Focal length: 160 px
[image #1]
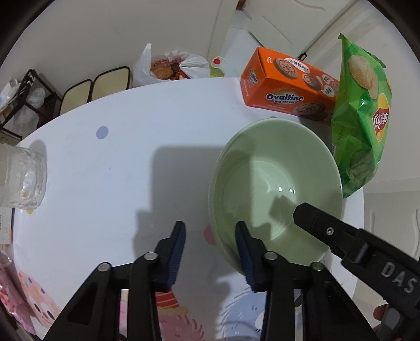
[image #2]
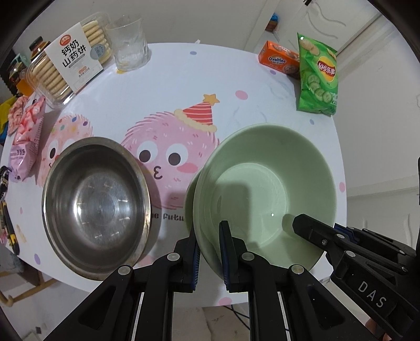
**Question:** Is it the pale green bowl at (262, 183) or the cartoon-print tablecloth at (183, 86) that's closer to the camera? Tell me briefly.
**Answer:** The pale green bowl.

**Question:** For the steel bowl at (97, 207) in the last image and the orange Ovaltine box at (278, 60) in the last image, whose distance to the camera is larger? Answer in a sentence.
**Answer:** I'd go with the orange Ovaltine box.

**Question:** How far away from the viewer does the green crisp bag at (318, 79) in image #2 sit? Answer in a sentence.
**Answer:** That's 221 mm.

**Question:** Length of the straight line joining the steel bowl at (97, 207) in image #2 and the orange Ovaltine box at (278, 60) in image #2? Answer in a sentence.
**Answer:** It's about 462 mm.

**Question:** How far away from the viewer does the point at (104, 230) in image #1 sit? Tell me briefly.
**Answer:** Somewhere near 129 mm.

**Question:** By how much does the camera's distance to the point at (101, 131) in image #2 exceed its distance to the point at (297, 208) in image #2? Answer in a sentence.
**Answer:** I'd say 76 mm.

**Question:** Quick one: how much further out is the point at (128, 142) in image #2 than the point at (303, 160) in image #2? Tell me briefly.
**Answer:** Close to 104 mm.

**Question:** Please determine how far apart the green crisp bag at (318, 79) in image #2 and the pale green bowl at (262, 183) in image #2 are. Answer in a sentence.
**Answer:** They're about 281 mm apart.

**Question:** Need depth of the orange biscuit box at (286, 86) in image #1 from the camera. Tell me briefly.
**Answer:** Roughly 115 mm.

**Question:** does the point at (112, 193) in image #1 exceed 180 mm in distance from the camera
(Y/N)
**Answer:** N.

